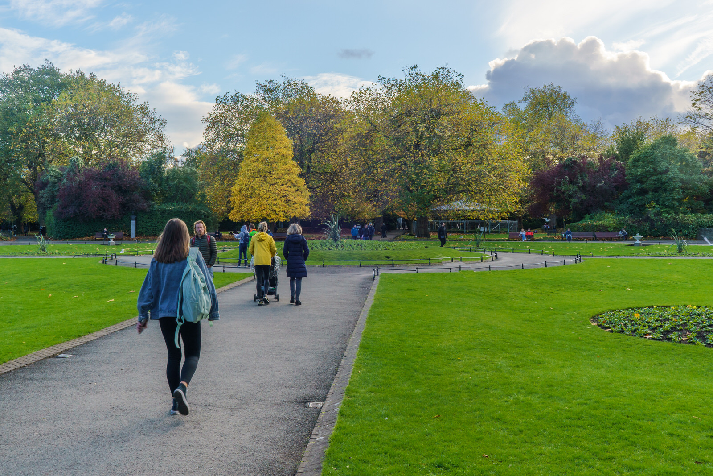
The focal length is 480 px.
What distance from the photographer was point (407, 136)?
33.6m

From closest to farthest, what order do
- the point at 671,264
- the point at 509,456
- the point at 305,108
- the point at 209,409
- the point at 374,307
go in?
the point at 509,456
the point at 209,409
the point at 374,307
the point at 671,264
the point at 305,108

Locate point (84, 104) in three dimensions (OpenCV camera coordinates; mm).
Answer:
(-25512, -12536, 45156)

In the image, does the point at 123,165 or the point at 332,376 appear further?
the point at 123,165

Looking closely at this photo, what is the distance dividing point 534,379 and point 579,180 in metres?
43.5

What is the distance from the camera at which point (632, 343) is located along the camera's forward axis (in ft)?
24.4

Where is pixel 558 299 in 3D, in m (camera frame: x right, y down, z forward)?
(5.05, 1.54, 12.04)

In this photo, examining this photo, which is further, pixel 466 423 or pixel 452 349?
pixel 452 349

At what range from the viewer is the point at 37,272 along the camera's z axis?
1647cm

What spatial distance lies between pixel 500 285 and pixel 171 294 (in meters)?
10.8

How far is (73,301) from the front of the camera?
11.3m

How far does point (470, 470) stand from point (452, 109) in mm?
32376

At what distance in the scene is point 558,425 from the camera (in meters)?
4.16

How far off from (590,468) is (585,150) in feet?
182

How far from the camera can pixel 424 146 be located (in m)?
33.3

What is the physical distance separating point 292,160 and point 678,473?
40.2 meters

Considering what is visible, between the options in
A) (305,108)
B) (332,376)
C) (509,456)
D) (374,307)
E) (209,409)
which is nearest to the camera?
(509,456)

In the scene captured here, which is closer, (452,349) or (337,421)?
(337,421)

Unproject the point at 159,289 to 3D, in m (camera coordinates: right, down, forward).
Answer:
(-1.89, 0.50, 4.61)

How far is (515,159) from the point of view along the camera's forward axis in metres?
33.6

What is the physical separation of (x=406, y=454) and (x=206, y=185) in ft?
159

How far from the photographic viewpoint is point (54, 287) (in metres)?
13.5

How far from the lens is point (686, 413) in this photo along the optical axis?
4.39 metres
